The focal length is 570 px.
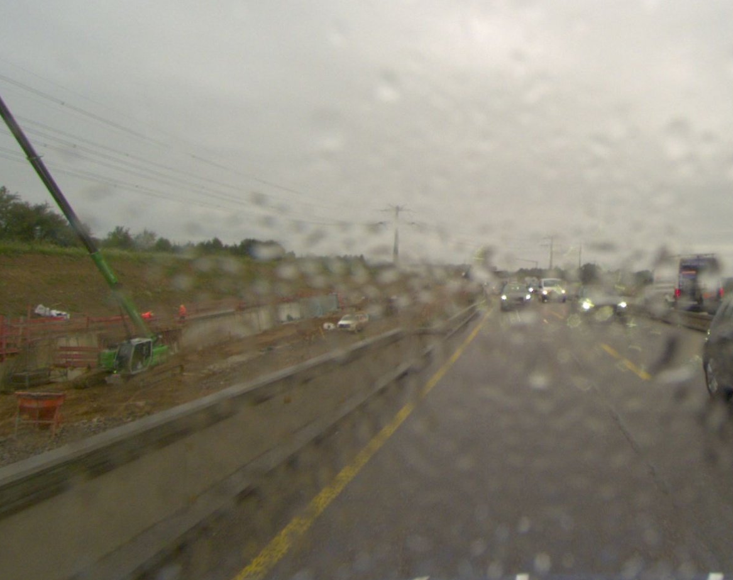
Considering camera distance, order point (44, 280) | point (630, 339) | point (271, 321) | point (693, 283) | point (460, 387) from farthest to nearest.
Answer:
point (271, 321)
point (44, 280)
point (693, 283)
point (630, 339)
point (460, 387)

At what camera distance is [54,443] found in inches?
1012

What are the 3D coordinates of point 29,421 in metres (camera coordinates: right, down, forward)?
(-12.00, 5.01, 26.29)

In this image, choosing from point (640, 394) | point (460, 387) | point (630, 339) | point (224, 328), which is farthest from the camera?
point (224, 328)

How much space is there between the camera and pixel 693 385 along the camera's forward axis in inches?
271

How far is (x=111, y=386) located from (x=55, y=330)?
7.54 m

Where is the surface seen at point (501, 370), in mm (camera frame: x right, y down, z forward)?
(2689, 1541, 10675)

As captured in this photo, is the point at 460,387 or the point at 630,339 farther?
the point at 630,339

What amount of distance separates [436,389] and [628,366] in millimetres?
3853

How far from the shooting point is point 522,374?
33.0 ft

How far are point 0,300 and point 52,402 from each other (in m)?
26.3

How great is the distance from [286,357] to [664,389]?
3898 centimetres

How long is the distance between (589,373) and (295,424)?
6019 millimetres

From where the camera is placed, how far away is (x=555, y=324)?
2044 centimetres

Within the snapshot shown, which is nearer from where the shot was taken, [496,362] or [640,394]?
[640,394]

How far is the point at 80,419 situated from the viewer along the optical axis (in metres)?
31.2

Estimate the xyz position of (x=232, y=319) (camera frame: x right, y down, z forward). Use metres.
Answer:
(-12.79, 3.22, 67.93)

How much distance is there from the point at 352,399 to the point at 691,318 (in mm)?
13130

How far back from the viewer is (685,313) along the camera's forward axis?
746 inches

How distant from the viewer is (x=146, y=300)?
2403 inches

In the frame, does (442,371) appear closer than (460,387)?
No

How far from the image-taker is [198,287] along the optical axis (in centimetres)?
7175

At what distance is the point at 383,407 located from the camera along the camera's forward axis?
8.12 m
